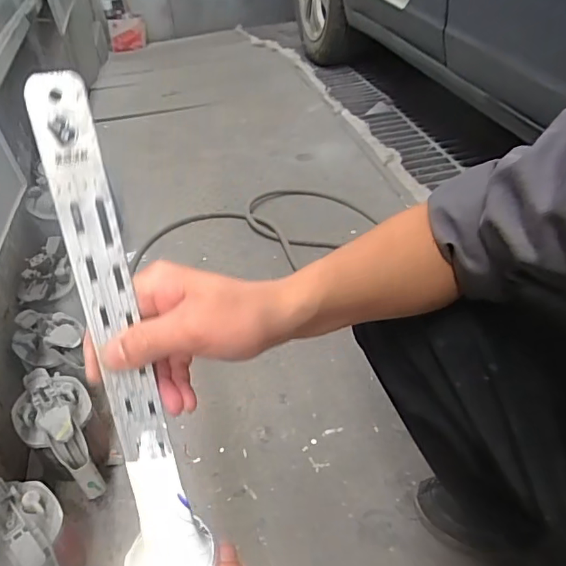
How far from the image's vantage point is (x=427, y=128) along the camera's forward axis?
1.752m

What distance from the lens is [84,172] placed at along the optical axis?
0.280 m

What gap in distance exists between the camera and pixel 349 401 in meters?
0.851

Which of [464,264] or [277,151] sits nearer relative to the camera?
[464,264]

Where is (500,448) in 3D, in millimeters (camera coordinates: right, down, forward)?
(195, 150, 444)

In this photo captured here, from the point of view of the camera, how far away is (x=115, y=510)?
71.3cm

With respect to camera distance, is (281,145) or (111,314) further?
(281,145)

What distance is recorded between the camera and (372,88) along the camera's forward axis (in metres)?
2.055

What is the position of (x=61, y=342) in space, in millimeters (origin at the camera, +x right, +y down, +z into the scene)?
(-354, 95, 743)

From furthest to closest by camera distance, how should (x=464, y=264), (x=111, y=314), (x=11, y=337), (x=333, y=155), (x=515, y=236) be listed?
(x=333, y=155) > (x=11, y=337) > (x=464, y=264) > (x=515, y=236) > (x=111, y=314)

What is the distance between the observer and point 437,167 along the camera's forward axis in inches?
59.92

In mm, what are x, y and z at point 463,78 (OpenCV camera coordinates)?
(452, -512, 1318)

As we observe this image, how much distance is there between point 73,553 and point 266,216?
0.876m

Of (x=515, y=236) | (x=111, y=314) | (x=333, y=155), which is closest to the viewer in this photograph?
(x=111, y=314)

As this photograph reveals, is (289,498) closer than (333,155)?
Yes

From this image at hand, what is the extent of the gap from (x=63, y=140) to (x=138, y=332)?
11.8 cm

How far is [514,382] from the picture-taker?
455mm

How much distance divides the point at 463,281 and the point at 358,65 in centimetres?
205.8

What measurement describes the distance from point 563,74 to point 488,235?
2.310ft

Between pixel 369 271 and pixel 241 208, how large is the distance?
3.295ft

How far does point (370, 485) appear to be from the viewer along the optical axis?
745 millimetres

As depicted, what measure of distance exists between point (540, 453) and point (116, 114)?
6.815ft

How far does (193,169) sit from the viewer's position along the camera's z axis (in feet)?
5.687
